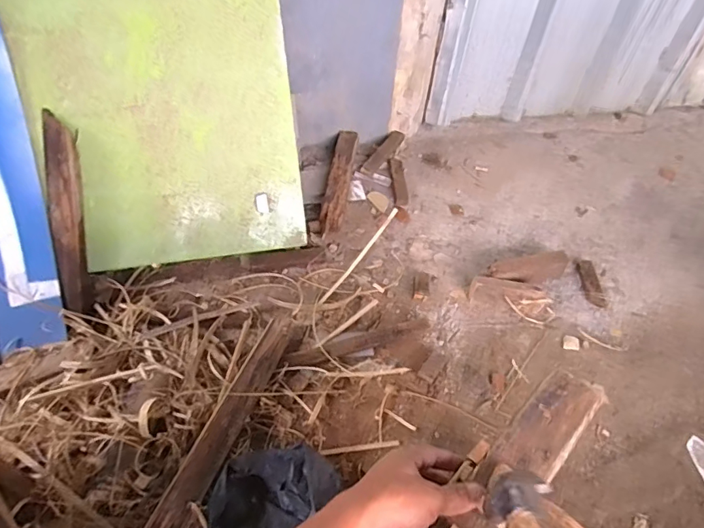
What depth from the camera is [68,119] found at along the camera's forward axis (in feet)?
2.821

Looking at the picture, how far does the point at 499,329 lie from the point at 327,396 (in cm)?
39.6

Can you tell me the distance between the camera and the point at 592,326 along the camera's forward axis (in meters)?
0.998

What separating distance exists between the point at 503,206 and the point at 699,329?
51.7 cm

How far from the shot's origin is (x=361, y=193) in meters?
1.221

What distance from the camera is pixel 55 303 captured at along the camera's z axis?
2.818 ft

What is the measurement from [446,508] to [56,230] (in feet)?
2.750

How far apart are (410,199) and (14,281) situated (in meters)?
0.883

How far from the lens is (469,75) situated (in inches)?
51.33

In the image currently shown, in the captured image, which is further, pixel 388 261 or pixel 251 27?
pixel 388 261

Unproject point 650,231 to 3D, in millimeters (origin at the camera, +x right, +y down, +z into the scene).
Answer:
(782, -85, 1185)

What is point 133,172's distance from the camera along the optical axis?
903 mm

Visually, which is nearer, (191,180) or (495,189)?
(191,180)

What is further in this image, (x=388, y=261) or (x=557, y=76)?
(x=557, y=76)

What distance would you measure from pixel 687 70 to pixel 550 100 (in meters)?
0.452

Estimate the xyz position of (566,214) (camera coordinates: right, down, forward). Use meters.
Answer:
(0.577, -0.133, 1.223)

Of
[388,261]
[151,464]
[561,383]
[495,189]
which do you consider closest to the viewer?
[561,383]

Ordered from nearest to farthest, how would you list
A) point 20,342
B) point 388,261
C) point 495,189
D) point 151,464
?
point 151,464, point 20,342, point 388,261, point 495,189

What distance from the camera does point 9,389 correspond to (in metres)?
0.788

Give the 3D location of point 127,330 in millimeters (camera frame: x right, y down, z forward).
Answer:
(-425, 125, 875)

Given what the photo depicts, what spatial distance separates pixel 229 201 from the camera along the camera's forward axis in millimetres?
948

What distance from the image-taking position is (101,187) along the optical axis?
89.3cm

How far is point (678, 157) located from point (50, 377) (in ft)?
5.680
